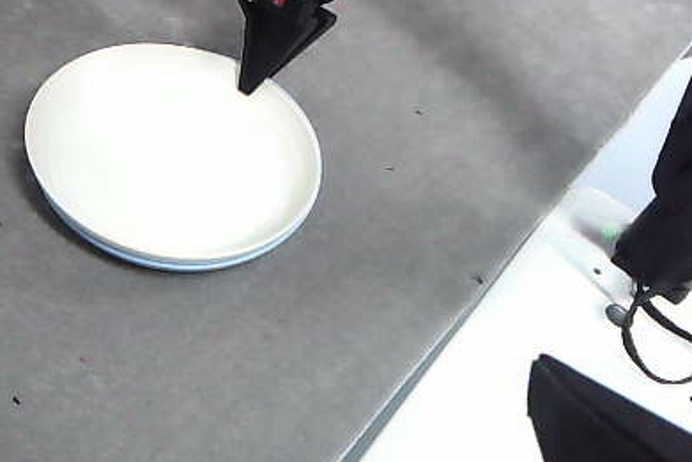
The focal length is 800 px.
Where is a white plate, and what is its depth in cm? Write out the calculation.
Pixel: (179, 170)
Edge pixels: (29, 157), (319, 157)
Apparent span = 319 - 29 = 290 px
True span ~ 20.3 cm
Depth = focal length * true span / apparent span = 800 * 20.3 / 290 = 56.0 cm
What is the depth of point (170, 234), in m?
0.530
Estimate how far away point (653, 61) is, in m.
0.774
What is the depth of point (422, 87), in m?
0.688
